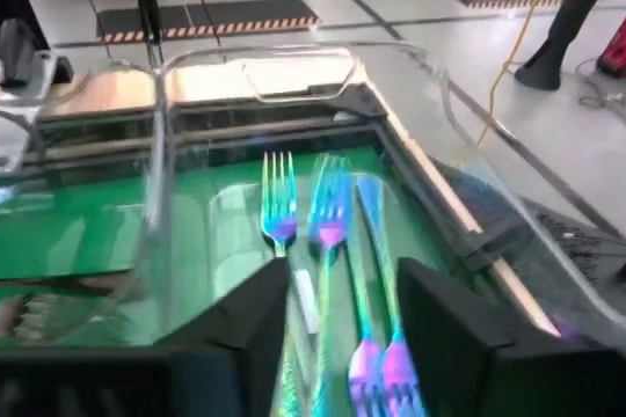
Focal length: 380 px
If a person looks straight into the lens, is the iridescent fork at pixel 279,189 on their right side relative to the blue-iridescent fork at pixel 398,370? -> yes
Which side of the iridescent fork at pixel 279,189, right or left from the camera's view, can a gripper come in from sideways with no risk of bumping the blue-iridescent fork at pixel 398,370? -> left
